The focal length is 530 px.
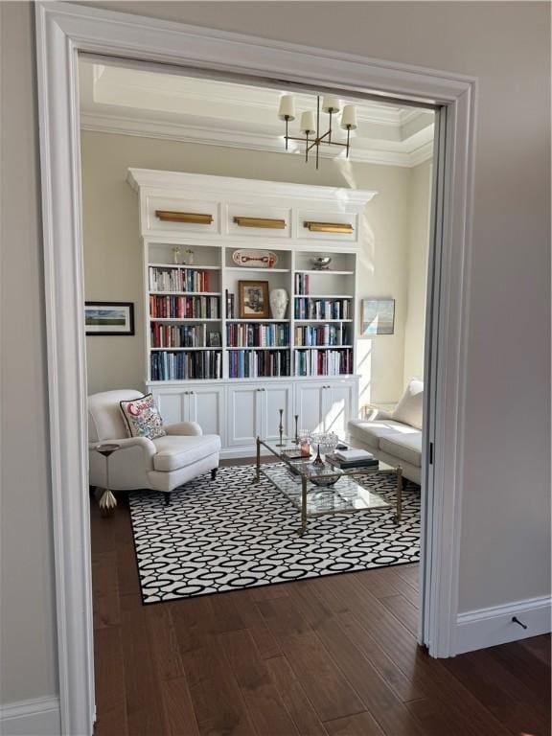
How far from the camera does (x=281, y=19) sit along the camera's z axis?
189cm

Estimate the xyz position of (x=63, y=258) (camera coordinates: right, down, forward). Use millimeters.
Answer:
(-681, -352, 1714)

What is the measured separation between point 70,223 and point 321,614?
86.5 inches

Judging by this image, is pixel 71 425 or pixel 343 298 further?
pixel 343 298

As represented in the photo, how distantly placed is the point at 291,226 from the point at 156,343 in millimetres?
1886

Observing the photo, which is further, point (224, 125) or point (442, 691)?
point (224, 125)

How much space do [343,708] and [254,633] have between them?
2.08 ft

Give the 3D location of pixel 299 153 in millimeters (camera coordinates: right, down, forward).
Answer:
(262, -2394, 5969)

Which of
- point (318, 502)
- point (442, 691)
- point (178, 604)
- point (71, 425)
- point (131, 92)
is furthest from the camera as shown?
point (131, 92)

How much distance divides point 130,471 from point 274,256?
281 cm

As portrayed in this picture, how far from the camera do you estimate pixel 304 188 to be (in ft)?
18.4

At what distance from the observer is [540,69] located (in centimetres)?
228

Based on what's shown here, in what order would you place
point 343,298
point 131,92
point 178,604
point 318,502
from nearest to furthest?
point 178,604, point 318,502, point 131,92, point 343,298

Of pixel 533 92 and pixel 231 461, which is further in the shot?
pixel 231 461

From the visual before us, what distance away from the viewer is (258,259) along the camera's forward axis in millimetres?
5777

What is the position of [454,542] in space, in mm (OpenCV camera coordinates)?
(782, 765, 2336)

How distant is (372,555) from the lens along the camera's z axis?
3.44 m

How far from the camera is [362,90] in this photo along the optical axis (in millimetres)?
2072

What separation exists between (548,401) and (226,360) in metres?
3.60

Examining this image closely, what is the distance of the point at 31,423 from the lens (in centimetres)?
174

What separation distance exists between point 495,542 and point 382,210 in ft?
15.5

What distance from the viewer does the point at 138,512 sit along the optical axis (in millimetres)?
4168

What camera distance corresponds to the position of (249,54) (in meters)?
1.85
